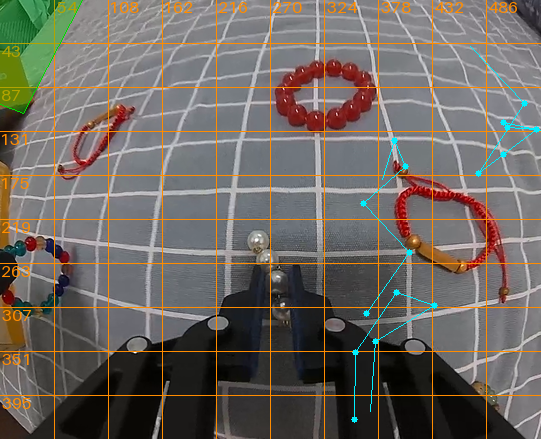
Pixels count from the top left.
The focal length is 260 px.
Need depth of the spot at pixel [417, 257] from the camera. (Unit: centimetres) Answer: 12.5 centimetres.
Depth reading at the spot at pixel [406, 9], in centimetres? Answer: 21.5 centimetres.
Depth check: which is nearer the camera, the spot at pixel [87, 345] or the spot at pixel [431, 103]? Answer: The spot at pixel [87, 345].
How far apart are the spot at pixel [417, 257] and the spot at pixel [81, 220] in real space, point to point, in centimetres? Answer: 22.9 centimetres.
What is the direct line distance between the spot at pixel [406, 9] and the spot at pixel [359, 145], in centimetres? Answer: 25.8 centimetres.
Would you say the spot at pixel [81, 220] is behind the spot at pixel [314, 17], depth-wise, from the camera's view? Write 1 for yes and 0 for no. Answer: 0
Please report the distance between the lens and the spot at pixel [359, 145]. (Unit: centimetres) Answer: 15.1 centimetres.
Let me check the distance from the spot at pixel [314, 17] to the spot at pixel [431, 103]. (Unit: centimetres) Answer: 16.1 centimetres.
